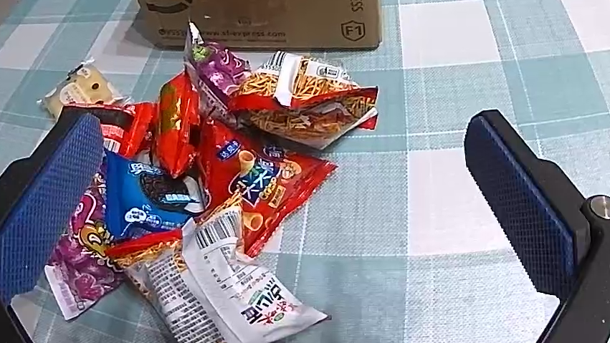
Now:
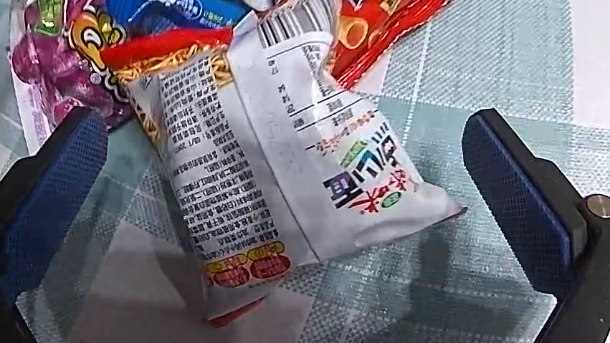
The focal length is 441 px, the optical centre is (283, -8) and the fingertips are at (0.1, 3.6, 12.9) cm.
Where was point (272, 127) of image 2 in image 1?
[211, 289]
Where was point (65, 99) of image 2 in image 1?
[81, 275]
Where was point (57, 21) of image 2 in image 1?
[65, 225]
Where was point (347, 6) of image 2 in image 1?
[247, 206]
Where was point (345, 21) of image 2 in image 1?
[248, 215]
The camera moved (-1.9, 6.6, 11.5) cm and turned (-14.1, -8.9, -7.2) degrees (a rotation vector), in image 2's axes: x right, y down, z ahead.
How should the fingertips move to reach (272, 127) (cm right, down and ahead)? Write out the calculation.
Same point in image 1: (211, 289)
Lens distortion: too large to triangulate
Estimated depth ≈ 11.9 cm
Right of the camera ≈ -0.3 cm
Down from the camera ≈ 3.8 cm
From the fingertips = (right, down, depth) - fingertips = (-0.3, 3.8, 11.9) - (0.1, 3.6, 12.9) = (-0.4, 0.2, -1.0) cm
Between the fingers? yes
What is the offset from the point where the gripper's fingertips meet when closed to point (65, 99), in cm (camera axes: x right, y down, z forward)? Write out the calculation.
Same point in image 1: (81, 275)
Lens distortion: too large to triangulate
Estimated depth ≈ 17.7 cm
Right of the camera ≈ -9.8 cm
Down from the camera ≈ 4.8 cm
From the fingertips = (right, down, depth) - fingertips = (-9.8, 4.8, 17.7) - (0.1, 3.6, 12.9) = (-9.9, 1.2, 4.8) cm
Between the fingers? no
